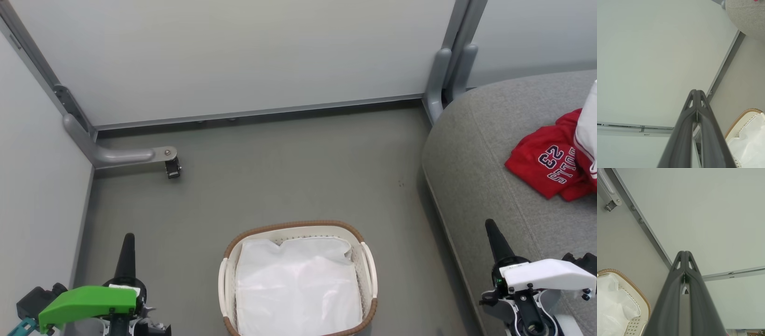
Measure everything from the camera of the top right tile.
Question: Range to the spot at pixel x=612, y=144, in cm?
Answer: Approximately 73.7 cm.

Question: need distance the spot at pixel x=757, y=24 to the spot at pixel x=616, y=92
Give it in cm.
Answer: I'd say 79.5 cm.

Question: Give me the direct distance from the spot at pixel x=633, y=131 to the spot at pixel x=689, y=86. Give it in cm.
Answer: Best guess: 52.9 cm.

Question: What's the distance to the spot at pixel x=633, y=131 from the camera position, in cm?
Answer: Estimated at 87.6 cm.

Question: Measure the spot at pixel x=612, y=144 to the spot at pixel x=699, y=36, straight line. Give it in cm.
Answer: Best guess: 83.2 cm.

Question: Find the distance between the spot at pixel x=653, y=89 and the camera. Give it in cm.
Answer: Approximately 78.2 cm.

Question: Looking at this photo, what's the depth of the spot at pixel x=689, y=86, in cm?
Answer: 80.1 cm.

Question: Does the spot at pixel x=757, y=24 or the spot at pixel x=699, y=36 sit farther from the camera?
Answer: The spot at pixel x=699, y=36 is the farther one.

